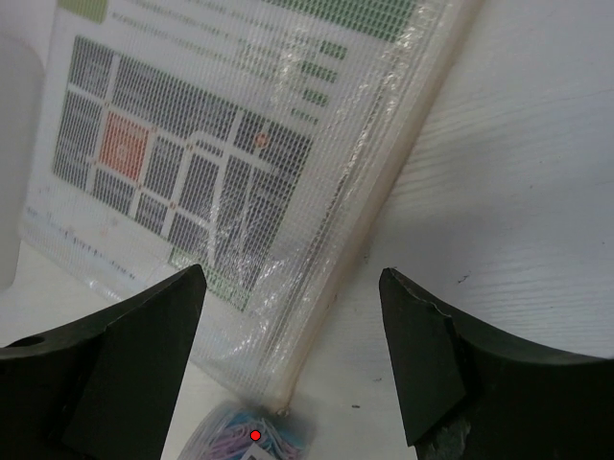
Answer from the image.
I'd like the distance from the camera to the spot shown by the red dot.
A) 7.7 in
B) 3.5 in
A) 7.7 in
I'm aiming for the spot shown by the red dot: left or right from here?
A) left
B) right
A) left
